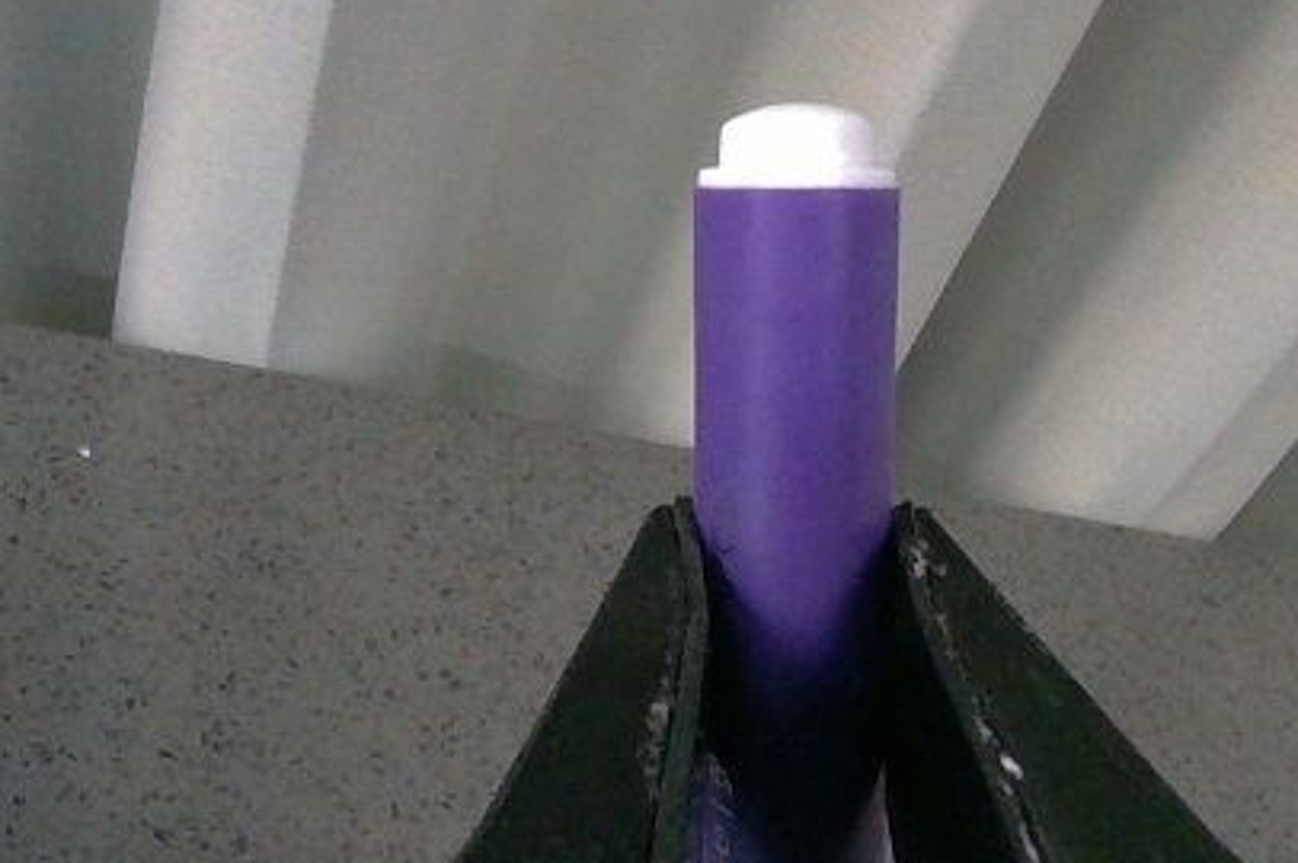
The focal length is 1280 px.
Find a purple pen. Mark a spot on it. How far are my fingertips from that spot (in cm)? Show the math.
Where the fingertips would meet: at (776, 559), depth: about 10.2 cm
Purple pen: at (797, 215), depth: about 8.6 cm
Forward = object depth - fingertip depth = 8.6 - 10.2 = -1.6 cm
Right of the fingertips: about 0.0 cm
Down from the fingertips: about -2.6 cm
Straight-line distance = sqrt(forward^2 + right^2 + down^2) = sqrt((-1.6)^2 + 0.0^2 + (-2.6)^2) = 3.1 cm
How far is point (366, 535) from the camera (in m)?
0.334
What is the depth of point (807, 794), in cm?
8.8
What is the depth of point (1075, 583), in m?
0.428
